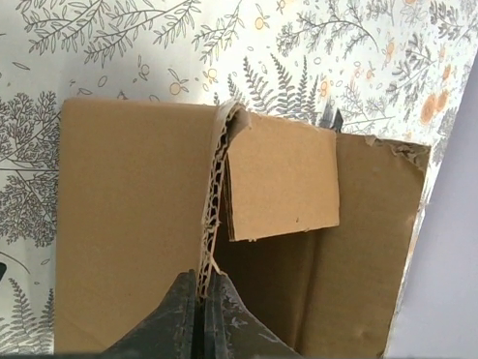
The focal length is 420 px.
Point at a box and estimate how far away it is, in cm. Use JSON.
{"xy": [203, 188], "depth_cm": 15.5}
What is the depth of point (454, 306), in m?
0.706
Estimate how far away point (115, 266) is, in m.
0.197
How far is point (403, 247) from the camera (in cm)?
21.4
